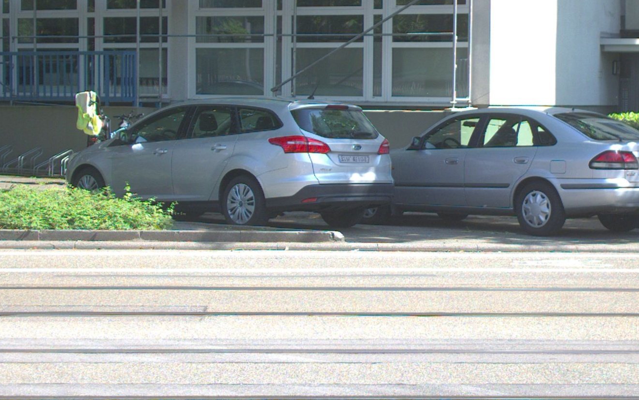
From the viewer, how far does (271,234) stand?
1676cm

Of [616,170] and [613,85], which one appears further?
[613,85]

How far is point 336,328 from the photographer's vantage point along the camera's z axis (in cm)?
1071

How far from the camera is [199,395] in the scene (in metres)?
8.32

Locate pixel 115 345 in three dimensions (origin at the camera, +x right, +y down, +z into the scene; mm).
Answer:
(-1217, 862, 9938)

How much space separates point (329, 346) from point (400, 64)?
56.9 ft

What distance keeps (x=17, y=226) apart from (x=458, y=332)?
7.61m

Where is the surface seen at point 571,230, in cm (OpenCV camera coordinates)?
(275, 33, 1798)

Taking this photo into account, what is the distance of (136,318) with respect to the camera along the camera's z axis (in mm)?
11102

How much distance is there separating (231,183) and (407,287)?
564cm

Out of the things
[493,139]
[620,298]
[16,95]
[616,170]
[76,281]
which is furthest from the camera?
[16,95]

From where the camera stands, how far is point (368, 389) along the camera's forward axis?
339 inches

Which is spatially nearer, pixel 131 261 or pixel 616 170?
pixel 131 261

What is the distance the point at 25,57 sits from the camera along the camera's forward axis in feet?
92.0

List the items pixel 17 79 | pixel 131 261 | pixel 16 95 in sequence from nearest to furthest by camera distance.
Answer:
pixel 131 261, pixel 16 95, pixel 17 79

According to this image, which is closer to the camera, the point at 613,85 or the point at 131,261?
the point at 131,261

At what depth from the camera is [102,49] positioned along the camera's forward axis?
29.4m

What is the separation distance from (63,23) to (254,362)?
84.9 ft

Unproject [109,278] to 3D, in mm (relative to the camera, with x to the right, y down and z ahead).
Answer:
(-1719, 640, 13652)

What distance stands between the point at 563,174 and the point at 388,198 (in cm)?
194

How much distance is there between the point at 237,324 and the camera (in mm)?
10803

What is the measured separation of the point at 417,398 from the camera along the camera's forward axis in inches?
326

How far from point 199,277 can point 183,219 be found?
3.69 m
